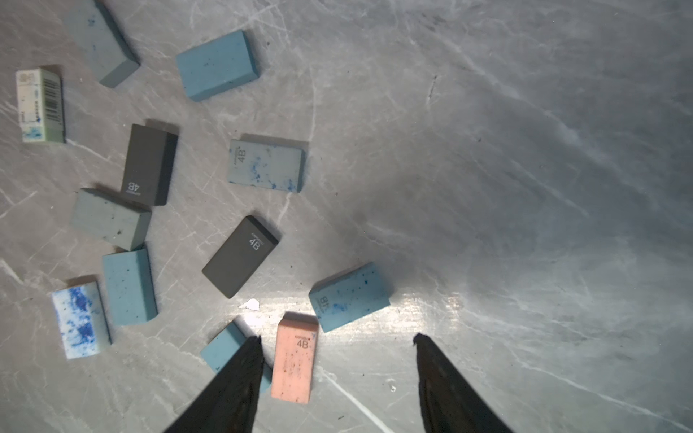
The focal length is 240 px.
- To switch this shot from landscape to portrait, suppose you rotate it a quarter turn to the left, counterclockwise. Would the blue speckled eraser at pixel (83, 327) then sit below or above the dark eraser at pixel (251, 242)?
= below
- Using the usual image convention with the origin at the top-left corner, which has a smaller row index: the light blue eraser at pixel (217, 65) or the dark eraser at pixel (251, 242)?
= the light blue eraser
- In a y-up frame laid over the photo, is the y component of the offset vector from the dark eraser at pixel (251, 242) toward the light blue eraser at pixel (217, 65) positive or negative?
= positive
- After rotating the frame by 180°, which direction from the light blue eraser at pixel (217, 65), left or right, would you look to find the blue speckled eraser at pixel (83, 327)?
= right
